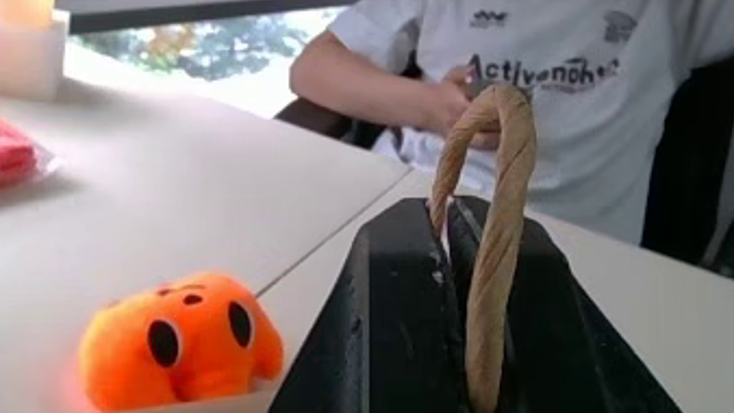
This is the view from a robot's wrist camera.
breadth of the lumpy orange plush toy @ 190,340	53 mm.
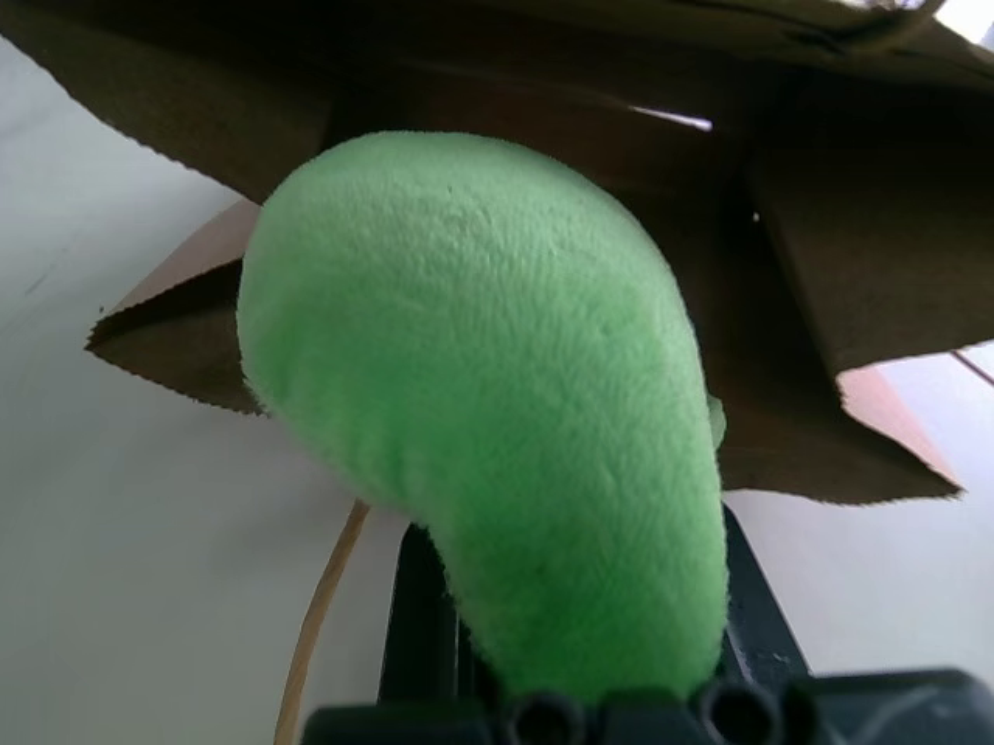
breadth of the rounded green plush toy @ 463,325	38 mm.
